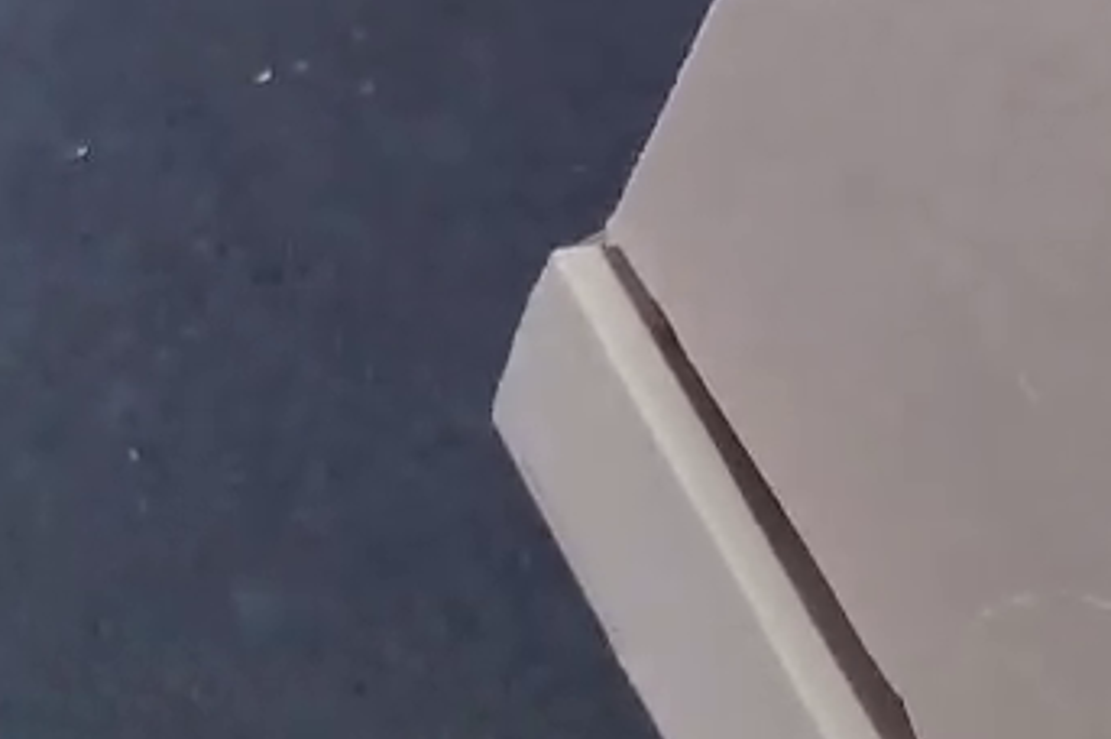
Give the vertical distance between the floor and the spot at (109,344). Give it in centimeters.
0.0 centimetres.
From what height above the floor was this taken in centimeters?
28.8 centimetres.
